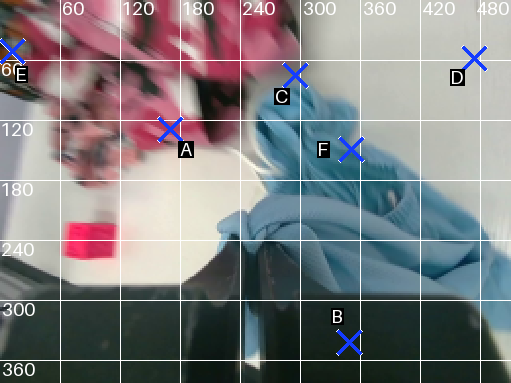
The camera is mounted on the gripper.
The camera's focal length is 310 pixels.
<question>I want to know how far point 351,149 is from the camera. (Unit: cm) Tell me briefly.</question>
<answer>Point 351,149 sits about 30.6cm away.</answer>
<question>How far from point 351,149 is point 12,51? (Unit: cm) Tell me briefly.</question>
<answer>approx 48.5cm</answer>
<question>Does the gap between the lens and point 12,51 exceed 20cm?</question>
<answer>yes</answer>
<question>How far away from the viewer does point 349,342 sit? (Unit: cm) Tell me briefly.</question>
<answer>The depth is 3.1cm.</answer>
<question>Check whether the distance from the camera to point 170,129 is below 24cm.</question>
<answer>no</answer>
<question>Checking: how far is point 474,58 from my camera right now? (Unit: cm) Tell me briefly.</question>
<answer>Looks like 29.5cm.</answer>
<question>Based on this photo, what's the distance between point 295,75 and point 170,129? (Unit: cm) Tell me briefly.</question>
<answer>About 16.5cm.</answer>
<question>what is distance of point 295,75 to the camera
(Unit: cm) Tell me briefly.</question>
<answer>Approximately 38.2cm.</answer>
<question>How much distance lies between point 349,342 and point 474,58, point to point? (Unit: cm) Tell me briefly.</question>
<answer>Approximately 36.2cm.</answer>
